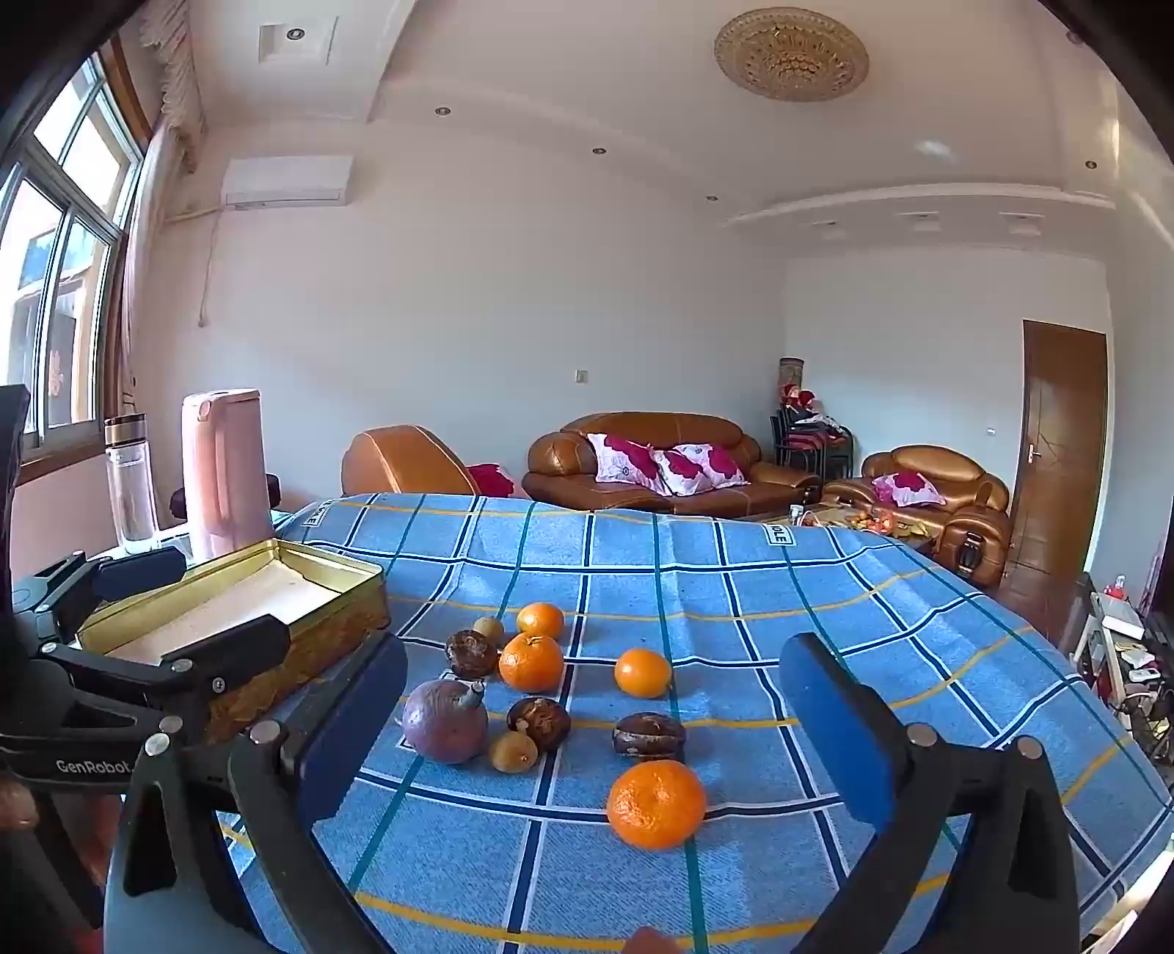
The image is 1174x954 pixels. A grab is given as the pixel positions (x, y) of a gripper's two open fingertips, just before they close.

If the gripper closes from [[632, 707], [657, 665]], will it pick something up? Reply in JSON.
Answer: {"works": true}

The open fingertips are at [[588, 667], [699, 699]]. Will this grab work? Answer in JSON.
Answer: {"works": true}

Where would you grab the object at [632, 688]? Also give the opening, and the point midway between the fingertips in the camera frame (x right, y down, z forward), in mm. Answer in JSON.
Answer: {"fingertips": [[591, 671], [695, 691]], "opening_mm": 79, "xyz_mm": [37, 129, 310]}

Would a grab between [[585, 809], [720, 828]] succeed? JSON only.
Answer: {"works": true}

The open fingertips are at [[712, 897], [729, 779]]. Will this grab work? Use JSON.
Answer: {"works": false, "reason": "misses"}

